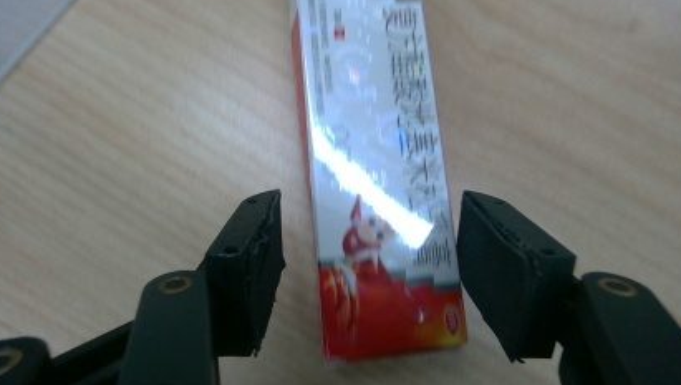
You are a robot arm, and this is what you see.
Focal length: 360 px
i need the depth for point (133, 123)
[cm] Approx. 12.6 centimetres
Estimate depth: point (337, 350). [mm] Approx. 102 millimetres
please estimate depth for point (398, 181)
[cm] Approx. 11.0 centimetres
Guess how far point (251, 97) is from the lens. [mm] Approx. 131 millimetres
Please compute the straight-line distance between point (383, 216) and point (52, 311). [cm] Approx. 11.1 centimetres
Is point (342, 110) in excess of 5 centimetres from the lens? Yes
